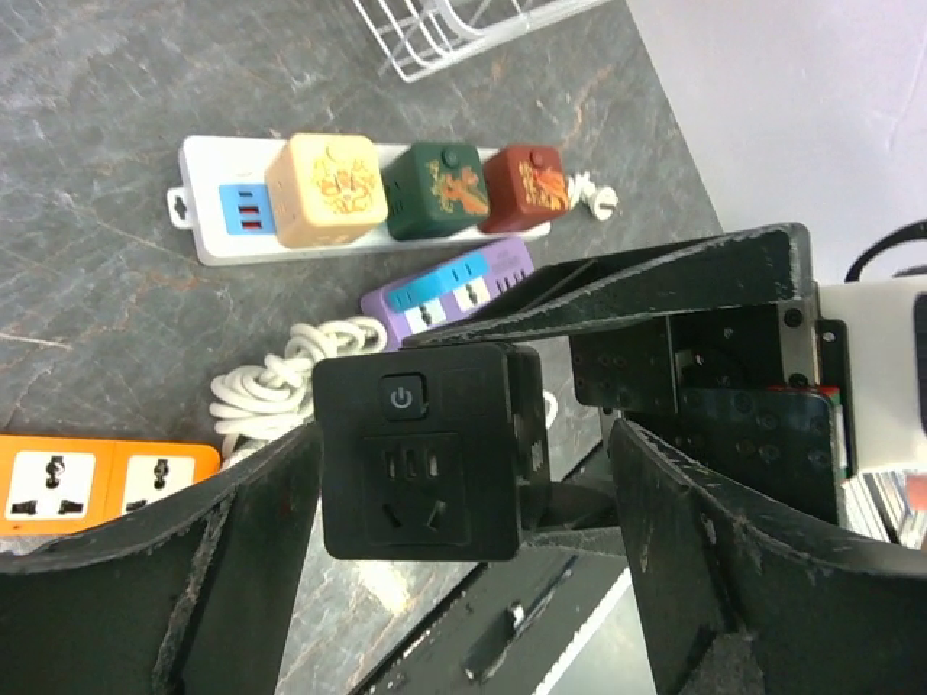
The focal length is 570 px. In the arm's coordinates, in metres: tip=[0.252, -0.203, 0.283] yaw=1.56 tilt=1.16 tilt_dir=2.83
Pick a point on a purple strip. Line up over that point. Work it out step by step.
Purple strip: pixel (449, 283)
Spot straight below the gripper: (457, 421)
Error right in the picture ≈ 0.106 m
Error up in the picture ≈ 0.104 m
Picture right, in the arm's axes = (cos(yaw), sin(yaw)) = (cos(1.56), sin(1.56)) = (0.011, 1.000)
Picture up, in the arm's axes = (-sin(yaw), cos(yaw)) = (-1.000, 0.011)
Move = error right * picture right + error up * picture up = 0.106 * (0.011, 1.000) + 0.104 * (-1.000, 0.011) = (-0.103, 0.107) m
New position = tip + move = (0.252, -0.203) + (-0.103, 0.107) = (0.149, -0.096) m
Distance to move = sqrt((-0.103)^2 + 0.107^2) = 0.149 m
Lined up before the move (within 0.02 m)? 0.149 >= 0.02, so no
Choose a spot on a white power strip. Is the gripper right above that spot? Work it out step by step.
White power strip: pixel (217, 217)
Spot straight below the gripper: (457, 421)
Error right in the picture ≈ -0.030 m
Error up in the picture ≈ 0.140 m
Picture right, in the arm's axes = (cos(yaw), sin(yaw)) = (cos(1.56), sin(1.56)) = (0.011, 1.000)
Picture up, in the arm's axes = (-sin(yaw), cos(yaw)) = (-1.000, 0.011)
Move = error right * picture right + error up * picture up = -0.030 * (0.011, 1.000) + 0.140 * (-1.000, 0.011) = (-0.140, -0.028) m
New position = tip + move = (0.252, -0.203) + (-0.140, -0.028) = (0.112, -0.231) m
Distance to move = sqrt((-0.140)^2 + (-0.028)^2) = 0.143 m
Lined up (within 0.02 m)? 0.143 >= 0.02, so no
